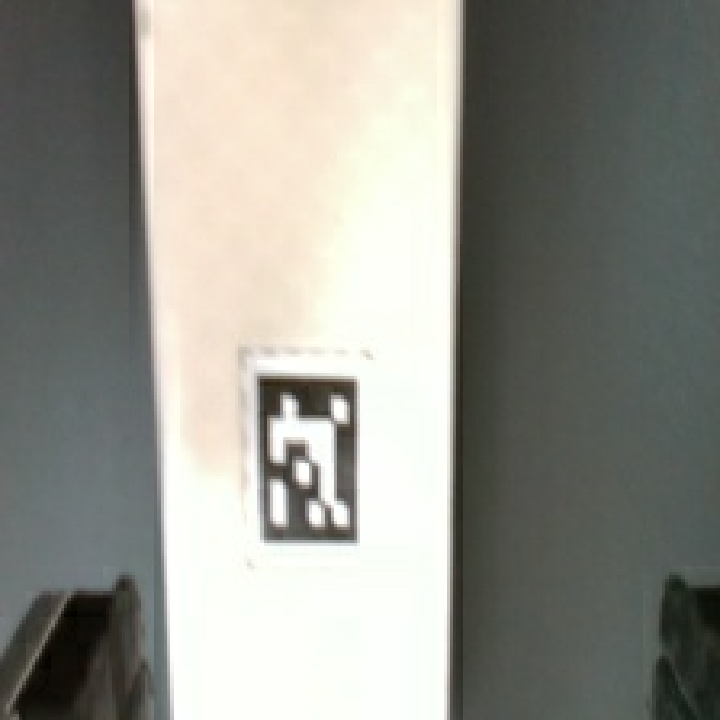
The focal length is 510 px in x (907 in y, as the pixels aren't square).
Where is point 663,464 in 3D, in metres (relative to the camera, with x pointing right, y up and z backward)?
(0.081, -0.017, -0.139)

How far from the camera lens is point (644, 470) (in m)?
0.139

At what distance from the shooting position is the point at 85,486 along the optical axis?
0.135 metres

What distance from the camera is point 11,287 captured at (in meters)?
0.128

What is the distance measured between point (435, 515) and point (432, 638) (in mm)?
16

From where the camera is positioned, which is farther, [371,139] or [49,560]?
[49,560]

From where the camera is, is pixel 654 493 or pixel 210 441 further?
pixel 654 493

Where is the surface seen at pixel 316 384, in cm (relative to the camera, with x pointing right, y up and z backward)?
(-1.0, -0.3, -10.2)

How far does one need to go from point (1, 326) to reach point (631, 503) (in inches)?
6.62

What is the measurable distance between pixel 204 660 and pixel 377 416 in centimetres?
4.8

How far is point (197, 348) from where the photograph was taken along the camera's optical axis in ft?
0.332

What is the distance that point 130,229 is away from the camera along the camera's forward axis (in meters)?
0.127

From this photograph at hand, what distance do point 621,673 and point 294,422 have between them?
0.352 feet

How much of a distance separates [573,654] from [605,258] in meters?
0.063

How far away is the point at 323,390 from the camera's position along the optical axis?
103 millimetres

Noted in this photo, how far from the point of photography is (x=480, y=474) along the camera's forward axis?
0.451 feet

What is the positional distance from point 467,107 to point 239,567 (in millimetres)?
81

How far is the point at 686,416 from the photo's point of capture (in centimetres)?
13.7

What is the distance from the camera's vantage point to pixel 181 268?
0.099 meters

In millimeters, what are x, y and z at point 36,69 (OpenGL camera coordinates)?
(-79, 39, -122)
